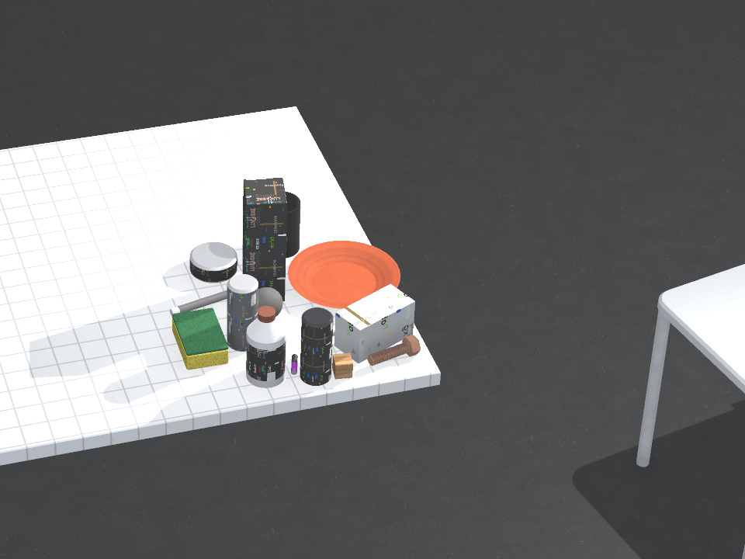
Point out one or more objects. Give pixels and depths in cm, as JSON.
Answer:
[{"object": "marker", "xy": [199, 303], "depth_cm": 412.0}, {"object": "can", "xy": [213, 262], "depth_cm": 417.9}]

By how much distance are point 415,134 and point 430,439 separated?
47.61 inches

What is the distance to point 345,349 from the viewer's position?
13.246 feet

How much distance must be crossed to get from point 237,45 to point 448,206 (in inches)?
36.53

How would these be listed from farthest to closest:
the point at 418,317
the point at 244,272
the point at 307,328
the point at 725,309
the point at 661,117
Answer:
the point at 661,117 > the point at 418,317 > the point at 725,309 > the point at 244,272 > the point at 307,328

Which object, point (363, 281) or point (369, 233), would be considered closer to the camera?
point (363, 281)

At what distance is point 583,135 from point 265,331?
2474 millimetres

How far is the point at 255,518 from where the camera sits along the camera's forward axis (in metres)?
5.006

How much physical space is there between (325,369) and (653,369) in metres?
1.265

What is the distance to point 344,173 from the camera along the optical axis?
6035mm

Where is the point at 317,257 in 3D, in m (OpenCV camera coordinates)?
(-0.100, -0.040, 4.240)

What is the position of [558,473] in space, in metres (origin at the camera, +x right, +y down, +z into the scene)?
(0.408, 0.427, 5.157)

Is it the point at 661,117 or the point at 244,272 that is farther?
the point at 661,117

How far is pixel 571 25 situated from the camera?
666.3cm

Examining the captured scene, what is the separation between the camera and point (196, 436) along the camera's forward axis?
5206 mm

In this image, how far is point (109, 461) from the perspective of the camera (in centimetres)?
512.9

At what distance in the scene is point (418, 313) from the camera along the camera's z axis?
5.588m

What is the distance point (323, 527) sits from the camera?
4.992m
